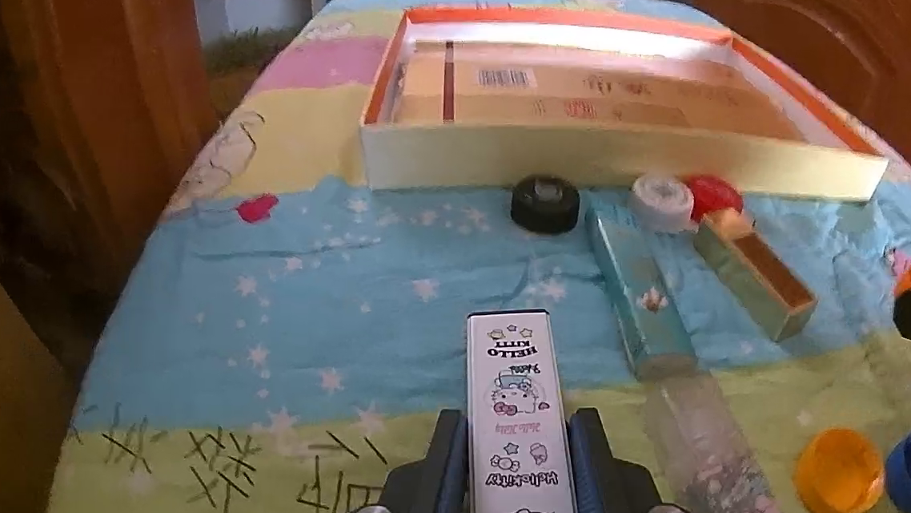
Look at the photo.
What's the grasp width for the black cap near <546, 204>, in inches? A rough figure will do.
Answer:
1 in
